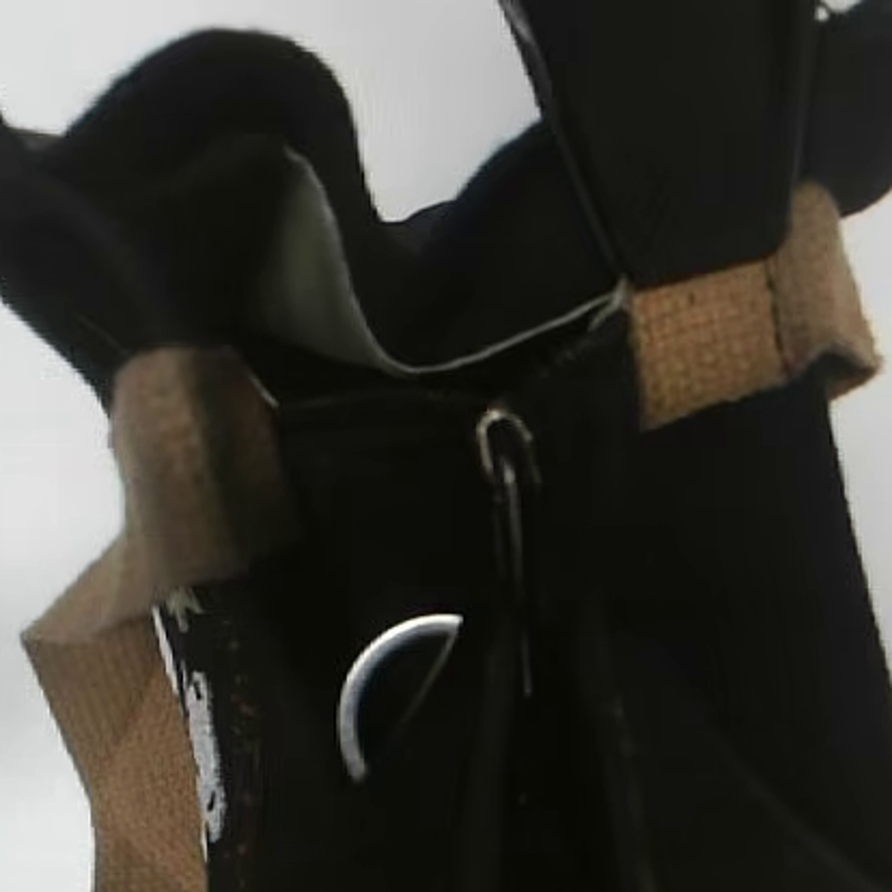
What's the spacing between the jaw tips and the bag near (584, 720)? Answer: My estimate: 2.8 cm.
